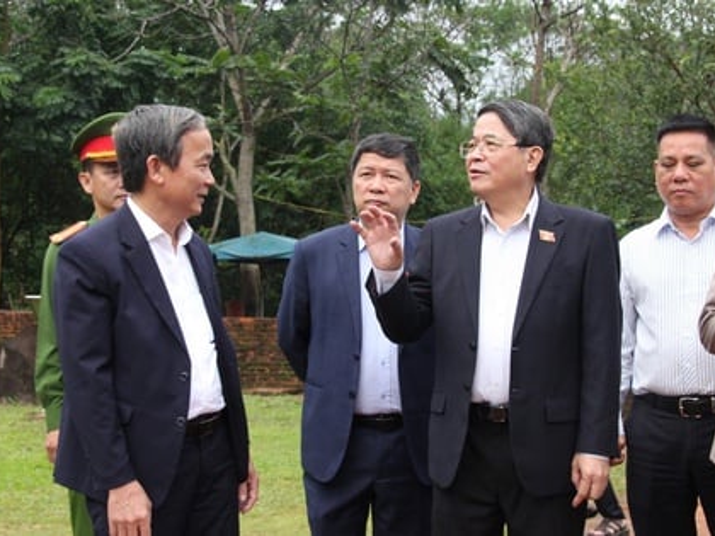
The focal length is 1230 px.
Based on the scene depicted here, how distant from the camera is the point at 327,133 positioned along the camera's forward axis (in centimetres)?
2164

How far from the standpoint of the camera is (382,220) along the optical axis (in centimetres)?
377

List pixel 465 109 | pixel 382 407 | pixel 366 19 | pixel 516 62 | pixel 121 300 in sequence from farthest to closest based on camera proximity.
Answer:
pixel 465 109 > pixel 516 62 > pixel 366 19 > pixel 382 407 > pixel 121 300

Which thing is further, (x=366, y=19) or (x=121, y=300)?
(x=366, y=19)

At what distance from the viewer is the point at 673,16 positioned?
35.2 feet

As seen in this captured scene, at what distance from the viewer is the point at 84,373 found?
3.51 meters

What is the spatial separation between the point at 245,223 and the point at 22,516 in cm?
1313

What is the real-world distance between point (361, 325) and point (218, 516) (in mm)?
1049

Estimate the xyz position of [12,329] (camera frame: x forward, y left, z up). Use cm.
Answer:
(1904, 537, -96)

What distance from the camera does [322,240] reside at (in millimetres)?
4823

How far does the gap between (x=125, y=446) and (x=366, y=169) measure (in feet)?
5.42

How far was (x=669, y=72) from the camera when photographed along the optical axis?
1093 centimetres

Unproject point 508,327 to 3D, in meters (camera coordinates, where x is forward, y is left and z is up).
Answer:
(3.94, -0.48, -0.19)

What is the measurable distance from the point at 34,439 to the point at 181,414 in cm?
855

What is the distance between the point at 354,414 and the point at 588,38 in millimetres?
9069

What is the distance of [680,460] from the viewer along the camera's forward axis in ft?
15.0

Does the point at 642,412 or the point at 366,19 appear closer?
the point at 642,412

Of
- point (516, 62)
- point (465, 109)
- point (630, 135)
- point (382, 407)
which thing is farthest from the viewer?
point (465, 109)

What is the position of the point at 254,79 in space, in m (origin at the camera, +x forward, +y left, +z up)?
(19.22, 1.62, 2.96)

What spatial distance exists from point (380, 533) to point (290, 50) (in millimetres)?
16938

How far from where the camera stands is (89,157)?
4683mm

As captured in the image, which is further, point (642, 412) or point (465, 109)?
point (465, 109)

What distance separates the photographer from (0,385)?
49.3 feet
